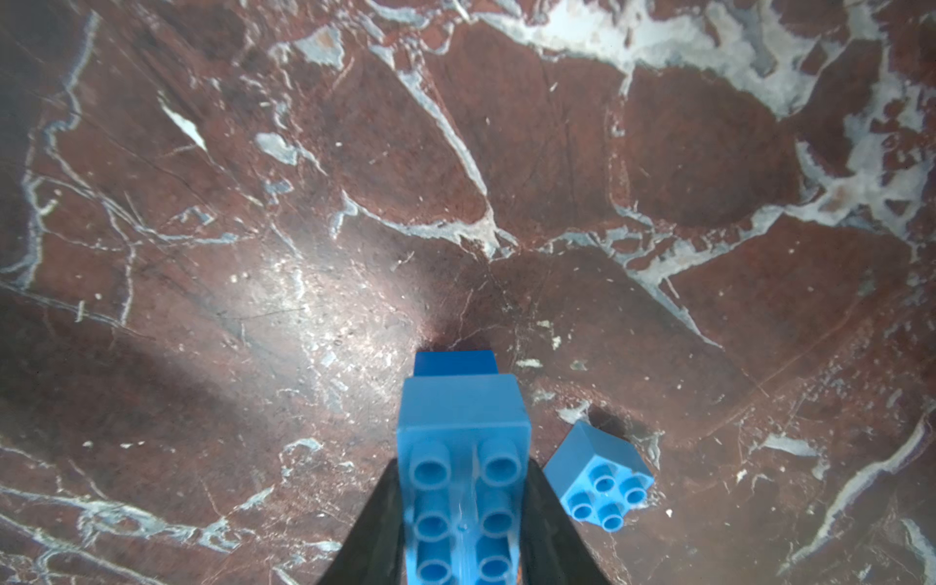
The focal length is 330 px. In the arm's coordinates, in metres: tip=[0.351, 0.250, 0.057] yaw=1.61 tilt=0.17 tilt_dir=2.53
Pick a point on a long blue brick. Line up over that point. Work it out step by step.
Long blue brick: pixel (463, 457)
Spot straight below the gripper: (462, 475)
Error right in the picture ≈ -0.001 m
Error up in the picture ≈ 0.018 m
Picture right, in the arm's axes = (cos(yaw), sin(yaw)) = (cos(1.61), sin(1.61)) = (-0.039, 0.999)
Picture up, in the arm's axes = (-sin(yaw), cos(yaw)) = (-0.999, -0.039)
Move = error right × picture right + error up × picture up = -0.001 × (-0.039, 0.999) + 0.018 × (-0.999, -0.039) = (-0.018, -0.002) m
Goal = tip + move = (0.351, 0.250) + (-0.018, -0.002) = (0.333, 0.248) m
Distance to move = √((-0.018)² + (-0.002)²) = 0.018 m
Lined up before moving (within 0.02 m)? 0.018 < 0.02, so yes
